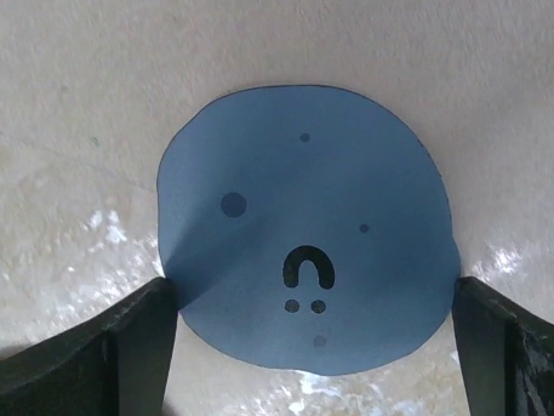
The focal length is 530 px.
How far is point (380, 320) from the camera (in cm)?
15.3
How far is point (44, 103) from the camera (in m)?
0.137
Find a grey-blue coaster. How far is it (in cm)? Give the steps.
Pixel: (309, 251)
Opposite edges: (159, 230), (451, 230)
Size in pixels = 451 − 159 = 292 px
Actual size ≈ 8.0 cm
Distance from the camera = focal length × actual size ÷ size in pixels = 530 × 8.0 ÷ 292 = 14.5 cm
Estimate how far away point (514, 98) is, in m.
0.136
